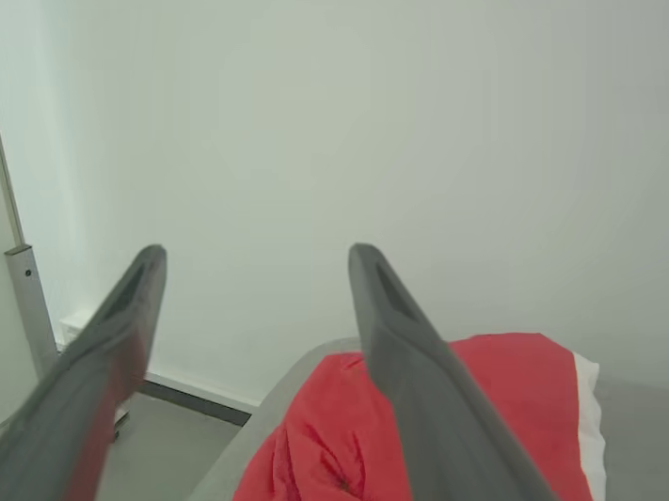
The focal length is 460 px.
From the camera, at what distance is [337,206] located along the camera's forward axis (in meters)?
0.641

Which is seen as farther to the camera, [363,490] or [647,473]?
[647,473]

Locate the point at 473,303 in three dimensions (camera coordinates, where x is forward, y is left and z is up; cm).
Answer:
(62.0, -17.4, -6.7)

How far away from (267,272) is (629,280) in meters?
0.447

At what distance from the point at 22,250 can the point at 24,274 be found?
44 millimetres

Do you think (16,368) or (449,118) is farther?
(16,368)

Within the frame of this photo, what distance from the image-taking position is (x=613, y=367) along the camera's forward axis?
591 mm

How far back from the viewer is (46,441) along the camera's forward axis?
5.7 centimetres

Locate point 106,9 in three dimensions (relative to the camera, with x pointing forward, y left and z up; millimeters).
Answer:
(670, 359, 388)

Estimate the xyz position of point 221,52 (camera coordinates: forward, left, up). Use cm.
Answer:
(63.2, 15.9, 28.5)

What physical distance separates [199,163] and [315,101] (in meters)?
0.210

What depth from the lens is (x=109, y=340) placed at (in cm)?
7.5

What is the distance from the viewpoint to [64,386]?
0.065 m

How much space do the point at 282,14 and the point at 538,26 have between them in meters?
0.300

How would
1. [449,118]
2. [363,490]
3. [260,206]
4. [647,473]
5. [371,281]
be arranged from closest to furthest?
1. [371,281]
2. [363,490]
3. [647,473]
4. [449,118]
5. [260,206]

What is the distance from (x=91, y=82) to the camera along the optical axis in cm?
71.5

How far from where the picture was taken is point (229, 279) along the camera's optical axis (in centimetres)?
73.0

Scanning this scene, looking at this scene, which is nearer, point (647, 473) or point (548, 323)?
point (647, 473)

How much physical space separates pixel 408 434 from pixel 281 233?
23.85 inches

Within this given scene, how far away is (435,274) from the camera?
62.5 cm

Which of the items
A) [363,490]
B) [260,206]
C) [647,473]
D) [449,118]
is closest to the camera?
[363,490]

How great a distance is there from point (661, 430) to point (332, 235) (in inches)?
15.64

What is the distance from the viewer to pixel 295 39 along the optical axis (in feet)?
1.962
